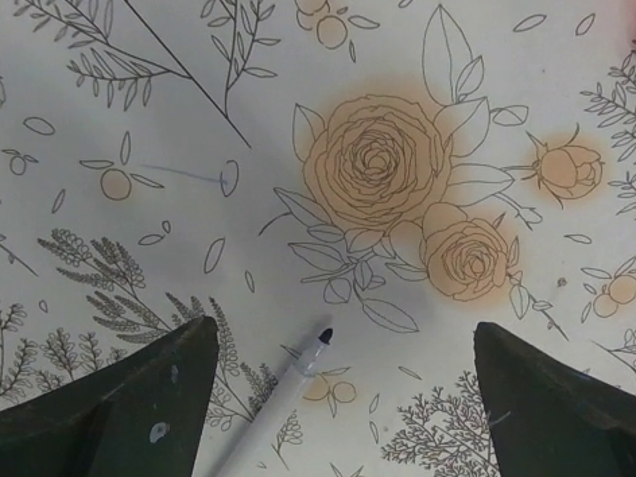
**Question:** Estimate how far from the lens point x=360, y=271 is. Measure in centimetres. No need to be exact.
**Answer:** 16

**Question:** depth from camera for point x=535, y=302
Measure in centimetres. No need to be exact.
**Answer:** 16

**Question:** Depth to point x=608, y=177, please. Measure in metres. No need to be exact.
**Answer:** 0.15

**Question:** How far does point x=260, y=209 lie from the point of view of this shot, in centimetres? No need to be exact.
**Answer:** 16

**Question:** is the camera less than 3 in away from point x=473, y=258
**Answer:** No.

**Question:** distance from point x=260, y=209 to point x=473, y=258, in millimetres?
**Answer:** 67

